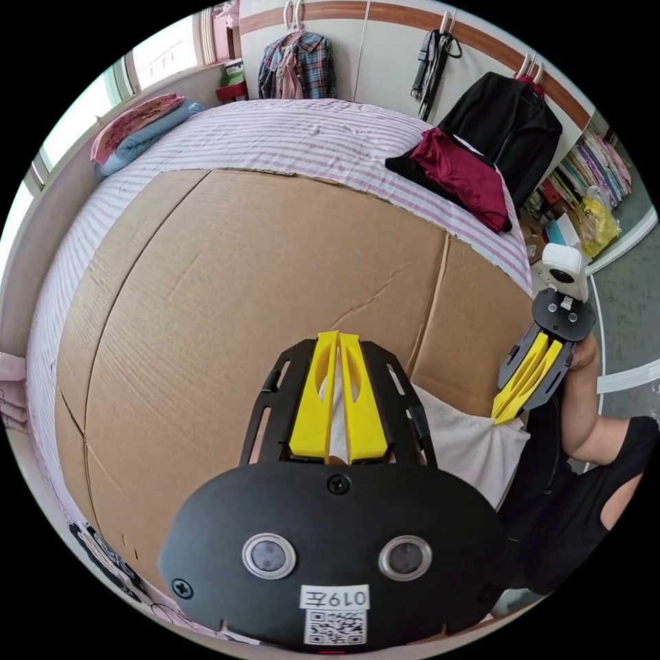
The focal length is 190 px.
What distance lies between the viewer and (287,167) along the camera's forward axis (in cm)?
45.6

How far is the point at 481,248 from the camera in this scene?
41.8cm

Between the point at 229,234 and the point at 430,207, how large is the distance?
531 mm

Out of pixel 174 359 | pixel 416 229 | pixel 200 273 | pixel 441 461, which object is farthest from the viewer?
pixel 416 229

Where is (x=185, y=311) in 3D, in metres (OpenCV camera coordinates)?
(-0.287, -0.045, 0.310)

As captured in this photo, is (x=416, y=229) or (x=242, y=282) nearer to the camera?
(x=242, y=282)

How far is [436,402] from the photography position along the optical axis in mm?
285

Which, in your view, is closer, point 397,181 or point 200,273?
point 200,273

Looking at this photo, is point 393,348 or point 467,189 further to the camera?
point 467,189

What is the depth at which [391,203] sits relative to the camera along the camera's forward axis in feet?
1.270

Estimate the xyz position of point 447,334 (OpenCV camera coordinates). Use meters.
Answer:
(0.216, -0.001, 0.328)

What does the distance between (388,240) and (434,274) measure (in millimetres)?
119

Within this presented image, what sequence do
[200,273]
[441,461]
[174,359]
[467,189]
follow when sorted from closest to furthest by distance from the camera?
1. [441,461]
2. [174,359]
3. [200,273]
4. [467,189]

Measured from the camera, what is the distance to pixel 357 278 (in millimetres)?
339

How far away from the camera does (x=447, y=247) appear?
1.221ft

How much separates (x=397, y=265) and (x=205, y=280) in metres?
0.380

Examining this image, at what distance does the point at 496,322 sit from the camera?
1.141ft

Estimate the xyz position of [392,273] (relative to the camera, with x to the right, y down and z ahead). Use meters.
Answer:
(0.114, -0.117, 0.346)

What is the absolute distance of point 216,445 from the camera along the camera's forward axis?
25.9 centimetres

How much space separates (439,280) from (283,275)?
1.011ft

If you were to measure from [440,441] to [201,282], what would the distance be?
20.89 inches

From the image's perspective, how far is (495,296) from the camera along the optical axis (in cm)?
36.4

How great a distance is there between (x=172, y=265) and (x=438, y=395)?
61.1 centimetres
